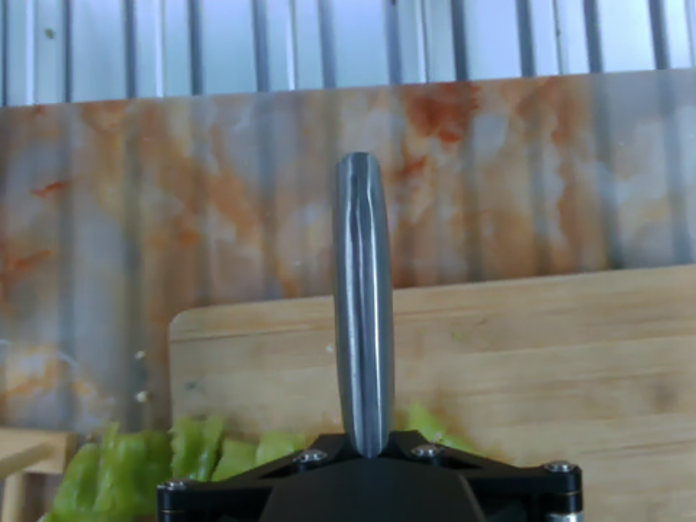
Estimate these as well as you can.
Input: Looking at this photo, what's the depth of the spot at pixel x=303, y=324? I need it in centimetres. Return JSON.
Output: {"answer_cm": 36.9}
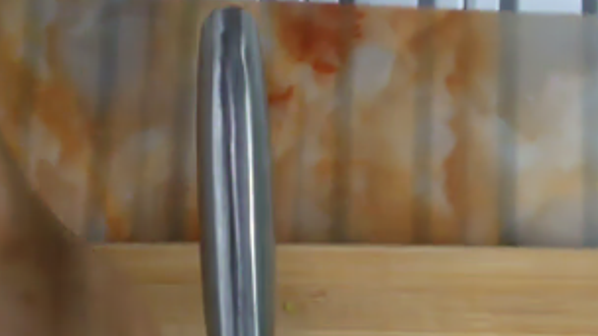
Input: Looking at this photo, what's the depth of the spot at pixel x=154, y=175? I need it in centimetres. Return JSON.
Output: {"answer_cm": 44.3}
